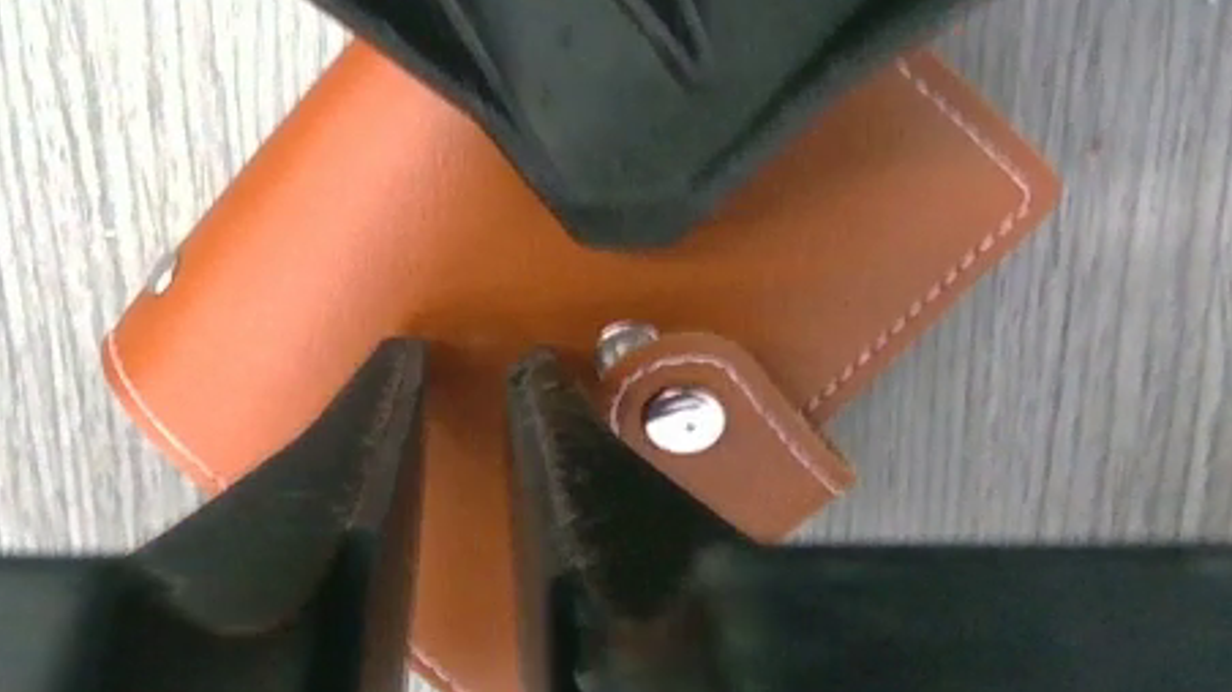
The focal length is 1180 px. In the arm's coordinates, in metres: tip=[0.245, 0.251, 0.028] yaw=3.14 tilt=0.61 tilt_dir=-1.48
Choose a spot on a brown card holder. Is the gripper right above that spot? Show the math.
Brown card holder: pixel (380, 235)
Spot straight below the gripper: (457, 367)
Offset right in the image: about -0.009 m
Offset up in the image: about 0.017 m
Image right, in the arm's axes = (cos(yaw), sin(yaw)) = (cos(3.14), sin(3.14)) = (-1.000, 0.002)
Image up, in the arm's axes = (-sin(yaw), cos(yaw)) = (-0.002, -1.000)
Move = offset right * image right + offset up * image up = -0.009 * (-1.000, 0.002) + 0.017 * (-0.002, -1.000) = (0.009, -0.017) m
Target = tip + move = (0.245, 0.251) + (0.009, -0.017) = (0.254, 0.234) m
Distance to move = sqrt(0.009^2 + (-0.017)^2) = 0.019 m
Lined up (within 0.02 m)? 0.019 < 0.02, so yes
